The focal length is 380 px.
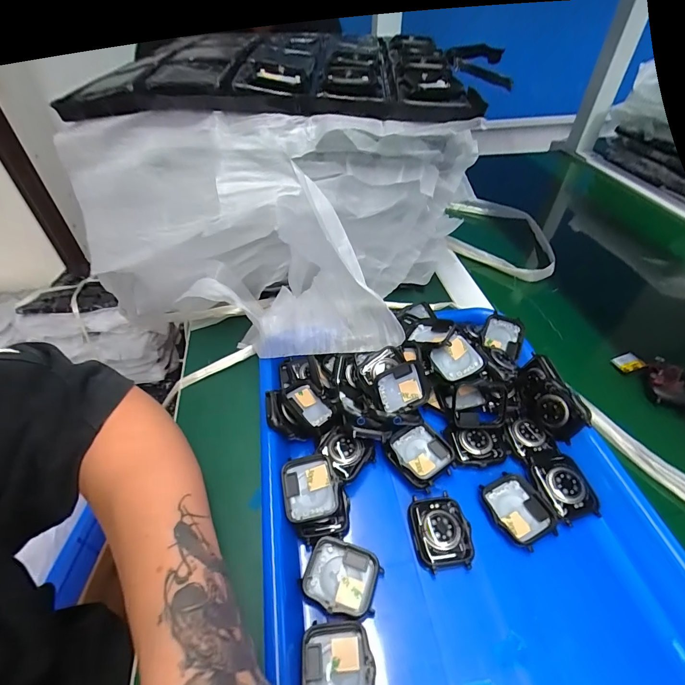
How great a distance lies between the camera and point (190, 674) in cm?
14.0

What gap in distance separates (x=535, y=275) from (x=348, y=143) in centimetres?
29.3

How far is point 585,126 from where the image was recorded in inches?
28.64

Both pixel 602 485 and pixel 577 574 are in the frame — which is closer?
pixel 577 574

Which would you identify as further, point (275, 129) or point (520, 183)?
point (520, 183)

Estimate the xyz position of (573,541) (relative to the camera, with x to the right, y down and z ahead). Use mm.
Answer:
(155, 134, 253)

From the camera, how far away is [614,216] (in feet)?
2.41

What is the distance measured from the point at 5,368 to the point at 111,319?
71.5cm

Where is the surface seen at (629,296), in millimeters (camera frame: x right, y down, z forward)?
(1095, -177, 1441)

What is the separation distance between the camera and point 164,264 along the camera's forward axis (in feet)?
1.14

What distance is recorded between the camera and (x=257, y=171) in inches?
11.37

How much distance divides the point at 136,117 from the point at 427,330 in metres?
0.30

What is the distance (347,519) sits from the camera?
26.5 cm

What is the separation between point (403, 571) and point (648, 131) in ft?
2.62

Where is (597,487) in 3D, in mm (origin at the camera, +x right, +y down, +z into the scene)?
(183, 105, 271)

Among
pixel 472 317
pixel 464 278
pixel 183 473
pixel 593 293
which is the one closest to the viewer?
pixel 183 473

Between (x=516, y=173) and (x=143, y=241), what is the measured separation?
2.828 ft

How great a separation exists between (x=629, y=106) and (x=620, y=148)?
6.8 centimetres

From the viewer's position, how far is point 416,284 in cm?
43.7

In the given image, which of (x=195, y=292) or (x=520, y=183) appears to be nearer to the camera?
(x=195, y=292)

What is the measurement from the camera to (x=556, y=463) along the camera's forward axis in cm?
27.6

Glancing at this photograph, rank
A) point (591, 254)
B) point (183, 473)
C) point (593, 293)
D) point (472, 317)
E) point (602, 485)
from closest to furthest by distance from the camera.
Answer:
point (183, 473) < point (602, 485) < point (472, 317) < point (591, 254) < point (593, 293)

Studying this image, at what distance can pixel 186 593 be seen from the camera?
167mm
